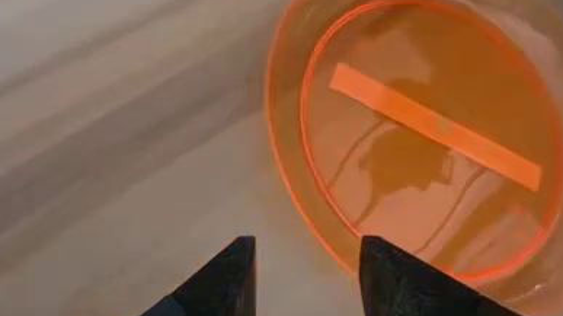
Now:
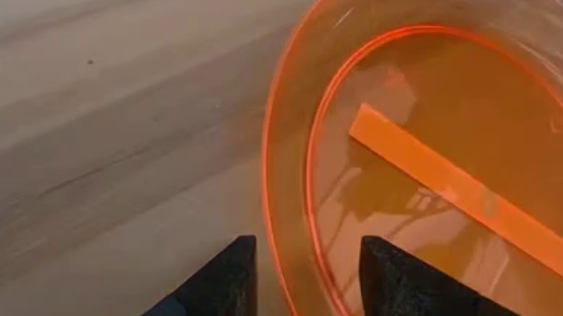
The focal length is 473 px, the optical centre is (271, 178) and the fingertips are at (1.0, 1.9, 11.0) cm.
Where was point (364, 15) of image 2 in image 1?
out of view
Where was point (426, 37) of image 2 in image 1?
[390, 8]
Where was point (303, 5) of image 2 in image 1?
out of view
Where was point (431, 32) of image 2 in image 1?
[393, 4]
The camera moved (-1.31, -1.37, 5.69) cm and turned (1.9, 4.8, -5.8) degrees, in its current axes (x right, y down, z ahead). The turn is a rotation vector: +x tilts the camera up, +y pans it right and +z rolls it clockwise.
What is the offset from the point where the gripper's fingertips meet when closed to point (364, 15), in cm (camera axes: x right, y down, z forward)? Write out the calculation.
Same point in image 1: out of view, so can't triangulate
Depth by eye ≈ 14.4 cm
Right of the camera = (x - centre x) · depth / focal length = (364 - 271) · 14.4 / 473 = 2.8 cm
Down from the camera = (y - centre y) · depth / focal length = (15 - 178) · 14.4 / 473 = -5.0 cm
Offset = (right, down, depth) - fingertips = (2.8, -5.0, 14.4) - (1.0, 1.9, 11.0) = (1.8, -6.9, 3.4) cm
Between the fingers? no
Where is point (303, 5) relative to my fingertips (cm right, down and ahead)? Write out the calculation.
Same point in image 1: out of view, so can't triangulate
Depth by eye ≈ 13.6 cm
Right of the camera = (x - centre x) · depth / focal length = (303 - 271) · 13.6 / 473 = 0.9 cm
Down from the camera = (y - centre y) · depth / focal length = (5 - 178) · 13.6 / 473 = -5.0 cm
Offset = (right, down, depth) - fingertips = (0.9, -5.0, 13.6) - (1.0, 1.9, 11.0) = (-0.1, -6.9, 2.6) cm
Between the fingers? no
